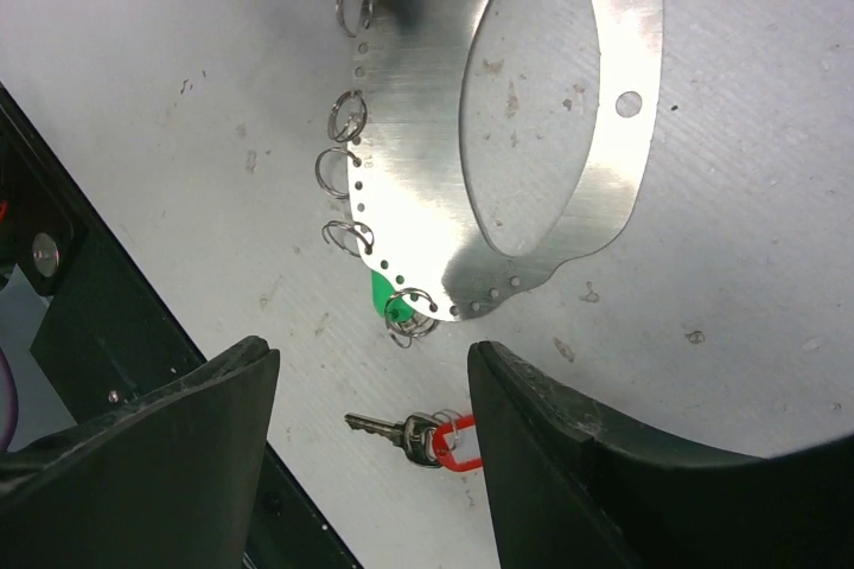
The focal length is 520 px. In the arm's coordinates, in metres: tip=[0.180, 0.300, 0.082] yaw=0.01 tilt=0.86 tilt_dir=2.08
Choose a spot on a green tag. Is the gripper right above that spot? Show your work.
Green tag: at (382, 289)
Where the gripper would land: (464, 302)
Offset right in the picture: about -0.039 m
Offset up in the picture: about 0.003 m
Picture right, in the arm's axes = (cos(yaw), sin(yaw)) = (cos(0.01), sin(0.01)) = (1.000, 0.010)
Picture up, in the arm's axes = (-sin(yaw), cos(yaw)) = (-0.010, 1.000)
Move = offset right * picture right + offset up * picture up = -0.039 * (1.000, 0.010) + 0.003 * (-0.010, 1.000) = (-0.039, 0.003) m
New position = tip + move = (0.180, 0.300) + (-0.039, 0.003) = (0.141, 0.303) m
Length of the move = sqrt((-0.039)^2 + 0.003^2) = 0.039 m
Lined up (within 0.02 m)? 0.039 >= 0.02, so no
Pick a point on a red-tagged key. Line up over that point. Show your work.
Red-tagged key: at (456, 441)
Where the gripper would land: (464, 302)
Offset right in the picture: about -0.001 m
Offset up in the picture: about -0.060 m
Picture right, in the arm's axes = (cos(yaw), sin(yaw)) = (cos(0.01), sin(0.01)) = (1.000, 0.010)
Picture up, in the arm's axes = (-sin(yaw), cos(yaw)) = (-0.010, 1.000)
Move = offset right * picture right + offset up * picture up = -0.001 * (1.000, 0.010) + (-0.060) * (-0.010, 1.000) = (0.000, -0.060) m
New position = tip + move = (0.180, 0.300) + (0.000, -0.060) = (0.180, 0.240) m
Length of the move = sqrt(0.000^2 + (-0.060)^2) = 0.060 m
Lined up before the move (within 0.02 m)? 0.060 >= 0.02, so no
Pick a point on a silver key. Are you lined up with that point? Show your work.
Silver key: at (407, 433)
Where the gripper would land: (464, 302)
Offset right in the picture: about -0.026 m
Offset up in the picture: about -0.063 m
Picture right, in the arm's axes = (cos(yaw), sin(yaw)) = (cos(0.01), sin(0.01)) = (1.000, 0.010)
Picture up, in the arm's axes = (-sin(yaw), cos(yaw)) = (-0.010, 1.000)
Move = offset right * picture right + offset up * picture up = -0.026 * (1.000, 0.010) + (-0.063) * (-0.010, 1.000) = (-0.025, -0.063) m
New position = tip + move = (0.180, 0.300) + (-0.025, -0.063) = (0.155, 0.237) m
Length of the move = sqrt((-0.025)^2 + (-0.063)^2) = 0.068 m
Lined up (within 0.02 m)? 0.068 >= 0.02, so no
